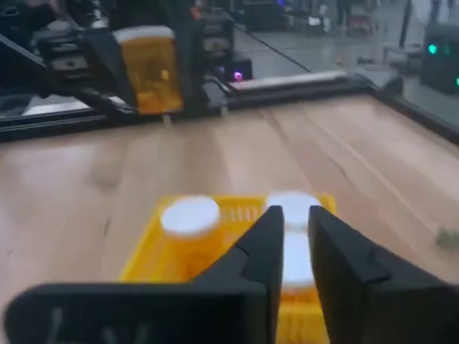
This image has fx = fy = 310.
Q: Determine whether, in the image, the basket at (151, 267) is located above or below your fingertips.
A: below
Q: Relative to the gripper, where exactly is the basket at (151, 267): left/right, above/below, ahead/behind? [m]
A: left by 0.097 metres / down by 0.091 metres / forward by 0.093 metres
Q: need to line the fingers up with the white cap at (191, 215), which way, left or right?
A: left
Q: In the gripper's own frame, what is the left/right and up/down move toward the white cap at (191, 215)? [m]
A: left by 0.071 metres / down by 0.061 metres
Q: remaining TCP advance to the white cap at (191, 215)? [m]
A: ~0.118 metres
